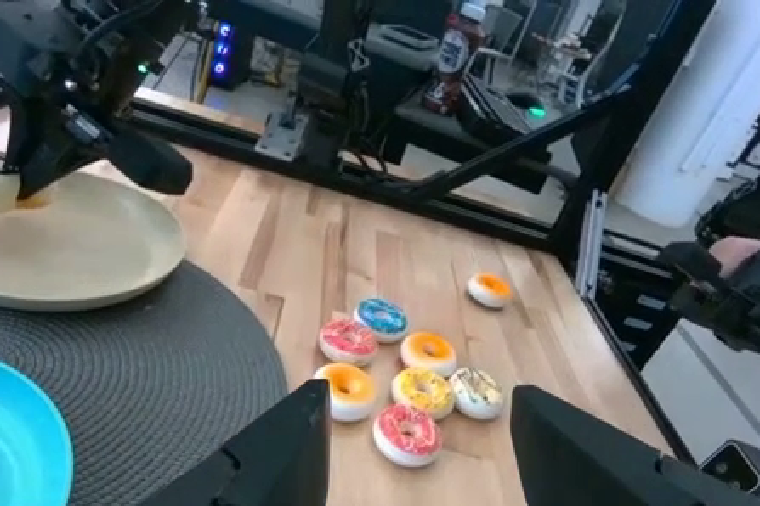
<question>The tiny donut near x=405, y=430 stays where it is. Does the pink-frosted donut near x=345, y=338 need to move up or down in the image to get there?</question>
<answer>Down.</answer>
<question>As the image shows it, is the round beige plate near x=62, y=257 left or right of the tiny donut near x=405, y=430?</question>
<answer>Left.</answer>
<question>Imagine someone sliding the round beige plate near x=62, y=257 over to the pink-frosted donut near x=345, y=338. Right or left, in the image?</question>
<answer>Right.</answer>
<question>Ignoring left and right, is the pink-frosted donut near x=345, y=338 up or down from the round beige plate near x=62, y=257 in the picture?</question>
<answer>Down.</answer>
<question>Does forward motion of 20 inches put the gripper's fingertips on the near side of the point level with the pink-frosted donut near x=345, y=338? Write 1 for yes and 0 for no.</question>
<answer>0</answer>
